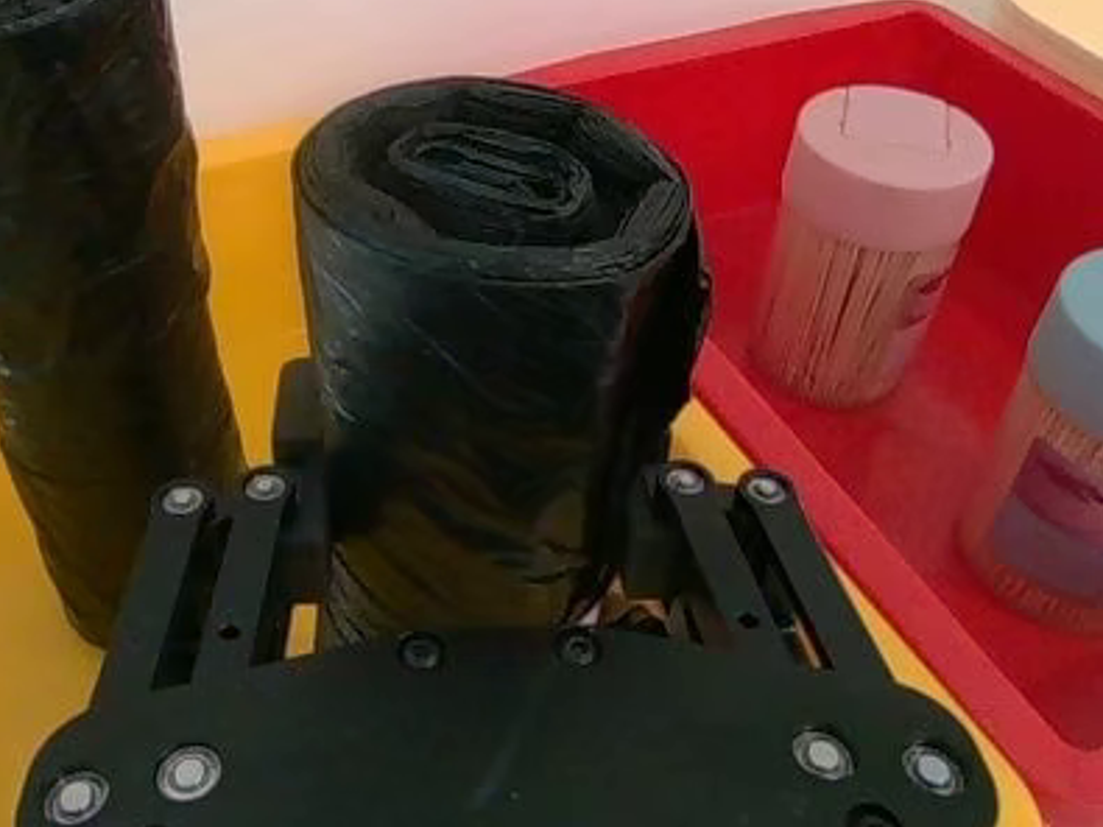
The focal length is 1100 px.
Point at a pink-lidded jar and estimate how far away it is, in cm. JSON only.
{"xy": [889, 163], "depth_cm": 30.2}
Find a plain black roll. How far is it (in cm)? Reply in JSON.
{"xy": [6, 43], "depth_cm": 16.6}
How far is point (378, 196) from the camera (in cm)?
14.1
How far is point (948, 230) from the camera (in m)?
0.30
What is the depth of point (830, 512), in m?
0.23
